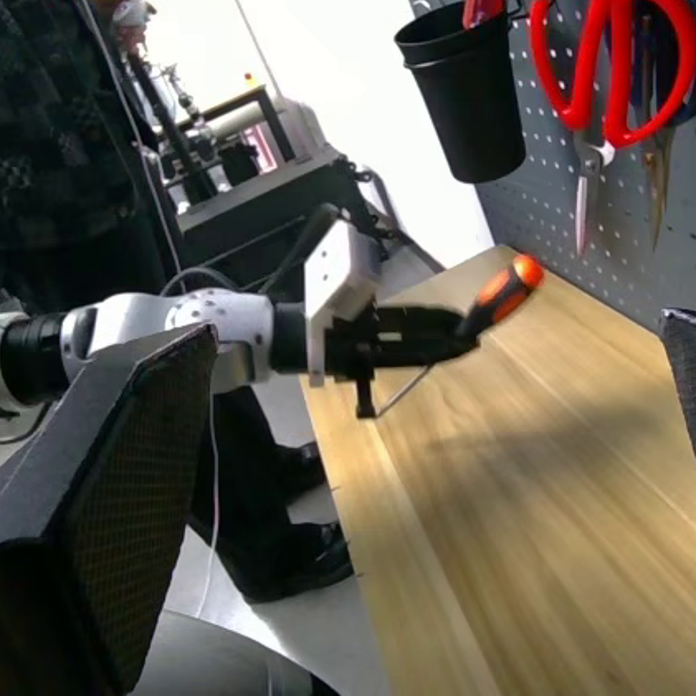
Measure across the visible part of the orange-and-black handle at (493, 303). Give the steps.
Real size ≈ 7.4 cm
Edges: (461, 336), (536, 261)
Size in pixels = √((536 − 461)² + (336 − 261)²) = 106 px
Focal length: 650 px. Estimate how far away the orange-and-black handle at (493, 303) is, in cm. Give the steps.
Depth = focal length × real size / size in pixels = 650 × 7.4 / 106 = 45.4 cm
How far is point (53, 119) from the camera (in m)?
0.880
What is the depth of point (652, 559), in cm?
35.7
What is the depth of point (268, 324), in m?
0.423
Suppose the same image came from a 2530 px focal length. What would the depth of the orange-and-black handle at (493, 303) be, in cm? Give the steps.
Depth = focal length × real size / size in pixels = 2530 × 7.4 / 106 = 176.6 cm
